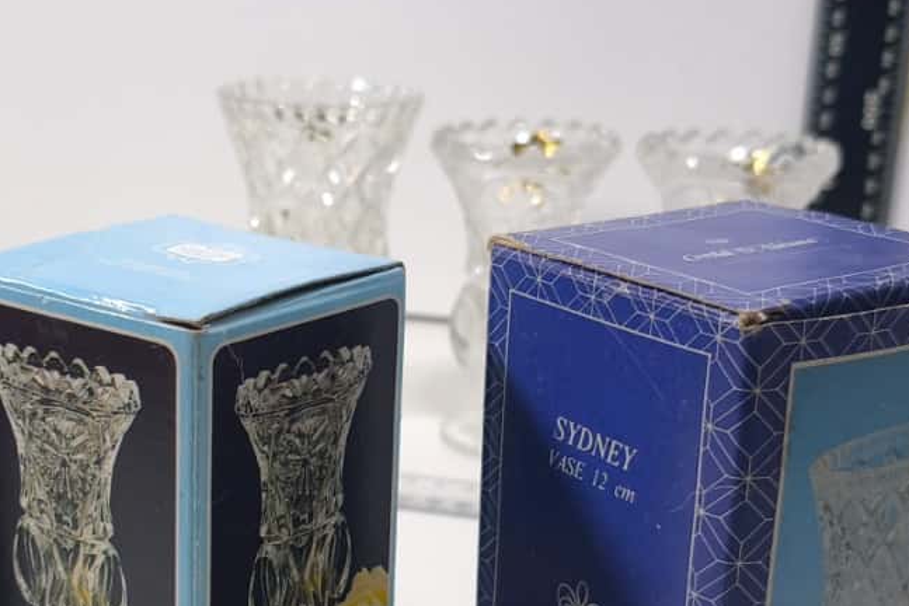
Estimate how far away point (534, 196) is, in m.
0.546
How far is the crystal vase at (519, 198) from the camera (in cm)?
57.9
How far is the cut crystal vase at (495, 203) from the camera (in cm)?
57.9
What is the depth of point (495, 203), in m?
0.546
